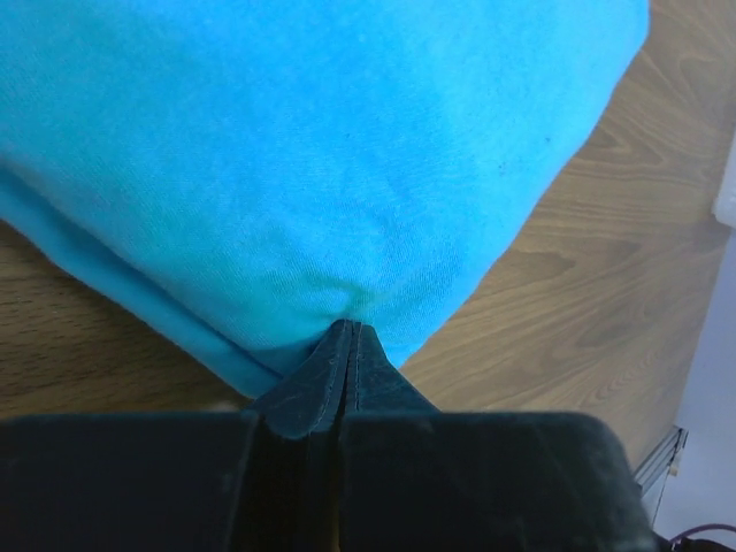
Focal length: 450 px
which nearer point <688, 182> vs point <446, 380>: point <446, 380>
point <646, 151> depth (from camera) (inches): 13
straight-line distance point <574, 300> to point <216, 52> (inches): 11
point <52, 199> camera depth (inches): 3
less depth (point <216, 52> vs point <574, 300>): point <216, 52>
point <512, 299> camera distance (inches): 10
